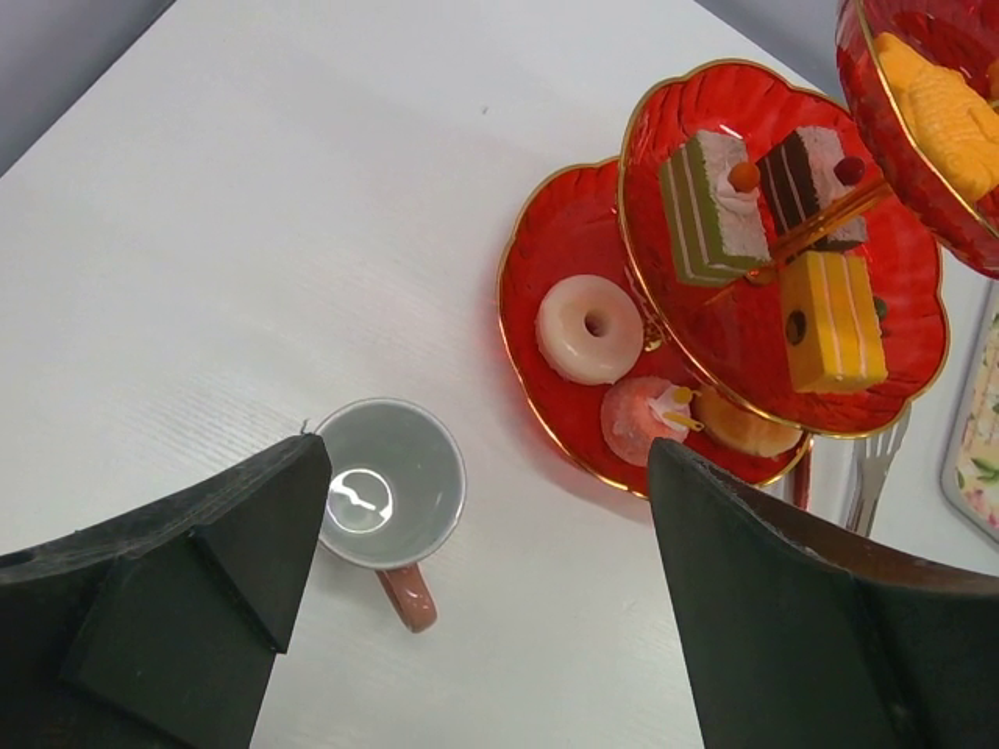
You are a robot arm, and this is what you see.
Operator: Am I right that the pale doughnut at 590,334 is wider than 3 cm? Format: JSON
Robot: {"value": true}
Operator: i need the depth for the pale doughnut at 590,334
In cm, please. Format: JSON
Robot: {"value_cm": 36.4}
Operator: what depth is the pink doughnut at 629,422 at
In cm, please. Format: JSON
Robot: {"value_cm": 36.3}
